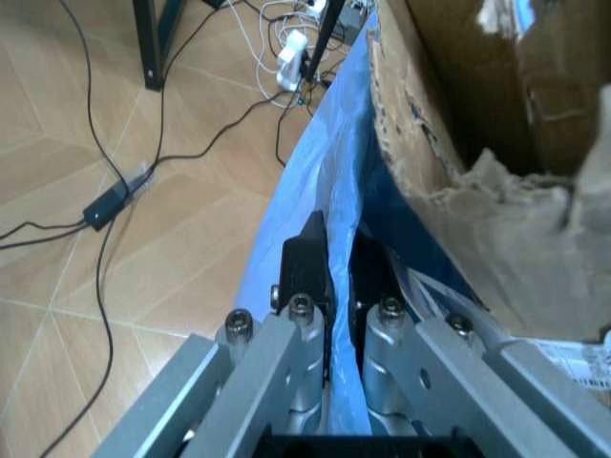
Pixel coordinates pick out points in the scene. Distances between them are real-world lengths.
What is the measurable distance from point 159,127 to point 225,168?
25.5cm

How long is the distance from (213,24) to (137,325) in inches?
40.41

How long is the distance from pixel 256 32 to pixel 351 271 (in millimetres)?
1487

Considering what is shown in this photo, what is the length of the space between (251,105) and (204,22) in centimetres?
40.7

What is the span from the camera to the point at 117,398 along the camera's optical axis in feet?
2.396

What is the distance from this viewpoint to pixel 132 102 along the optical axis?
3.539 ft

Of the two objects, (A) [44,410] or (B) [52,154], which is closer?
(A) [44,410]

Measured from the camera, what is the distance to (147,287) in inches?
33.36

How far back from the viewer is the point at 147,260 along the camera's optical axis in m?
0.876

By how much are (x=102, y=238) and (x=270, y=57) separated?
2.866 ft

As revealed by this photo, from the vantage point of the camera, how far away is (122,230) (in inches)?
35.13

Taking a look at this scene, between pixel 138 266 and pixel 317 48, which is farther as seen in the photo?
pixel 317 48

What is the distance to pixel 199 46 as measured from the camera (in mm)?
1271

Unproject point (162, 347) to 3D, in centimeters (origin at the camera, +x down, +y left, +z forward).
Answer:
(22.3, 36.8, 79.7)

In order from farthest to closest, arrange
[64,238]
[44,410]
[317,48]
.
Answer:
1. [317,48]
2. [64,238]
3. [44,410]

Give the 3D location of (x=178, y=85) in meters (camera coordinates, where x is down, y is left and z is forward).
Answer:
(-0.418, 0.478, 1.159)

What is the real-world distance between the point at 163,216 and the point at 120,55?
0.569 metres

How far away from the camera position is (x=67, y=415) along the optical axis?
0.696 metres

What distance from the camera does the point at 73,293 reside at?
79.6 centimetres

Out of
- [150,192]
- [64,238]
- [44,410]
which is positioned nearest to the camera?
[44,410]

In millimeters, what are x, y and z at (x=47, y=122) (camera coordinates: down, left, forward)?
(-262, 816, 967)

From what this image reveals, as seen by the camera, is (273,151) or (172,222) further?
(273,151)

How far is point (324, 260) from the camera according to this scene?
0.354ft
